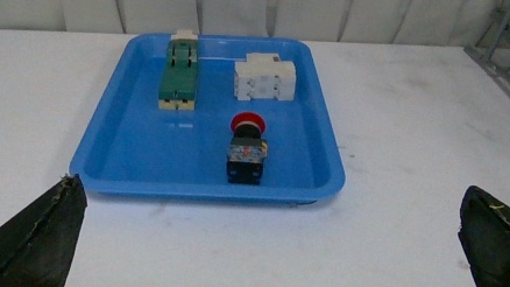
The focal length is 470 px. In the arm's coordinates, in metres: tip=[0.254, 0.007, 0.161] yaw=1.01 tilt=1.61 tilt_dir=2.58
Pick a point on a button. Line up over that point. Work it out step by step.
Button: at (247, 148)
Spot straight below the gripper: below the picture
Gap right in the picture ≈ 0.025 m
Gap up in the picture ≈ 0.299 m
Picture right, in the arm's axes = (cos(yaw), sin(yaw)) = (cos(1.01), sin(1.01)) = (0.532, 0.847)
Picture up, in the arm's axes = (-sin(yaw), cos(yaw)) = (-0.847, 0.532)
Move = gap right * picture right + gap up * picture up = 0.025 * (0.532, 0.847) + 0.299 * (-0.847, 0.532) = (-0.240, 0.180) m
New position = tip + move = (0.254, 0.007) + (-0.240, 0.180) = (0.014, 0.187) m
Length of the move = sqrt((-0.240)^2 + 0.180^2) = 0.300 m
Lined up before moving (within 0.02 m)? 0.300 >= 0.02, so no
